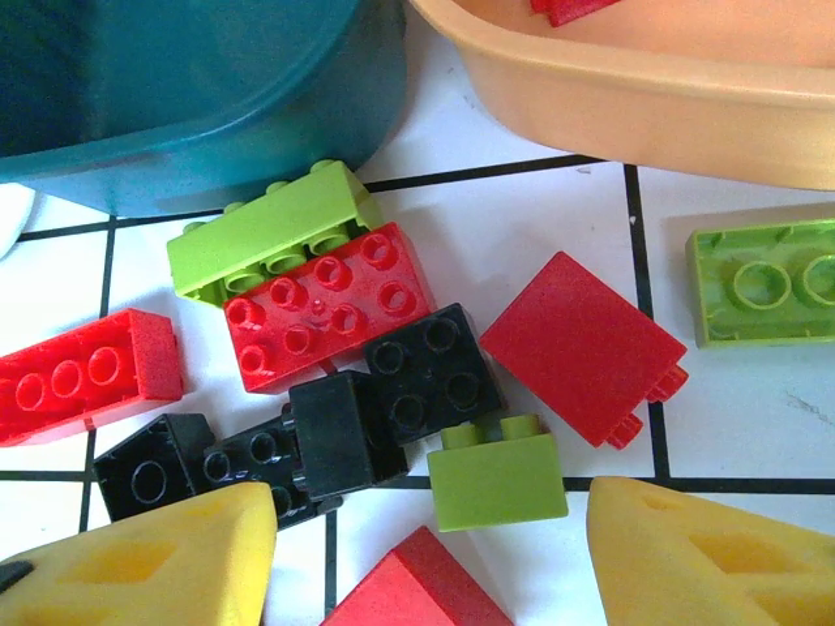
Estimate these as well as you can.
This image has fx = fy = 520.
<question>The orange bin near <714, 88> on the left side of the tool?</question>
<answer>No</answer>
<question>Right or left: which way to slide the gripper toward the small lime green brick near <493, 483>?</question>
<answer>Right</answer>
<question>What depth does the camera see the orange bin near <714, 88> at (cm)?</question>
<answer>9.4 cm</answer>
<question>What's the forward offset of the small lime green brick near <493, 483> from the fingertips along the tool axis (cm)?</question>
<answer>2.6 cm</answer>
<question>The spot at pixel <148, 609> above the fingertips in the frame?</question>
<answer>No</answer>
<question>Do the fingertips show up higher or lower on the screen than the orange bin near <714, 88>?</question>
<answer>Lower</answer>
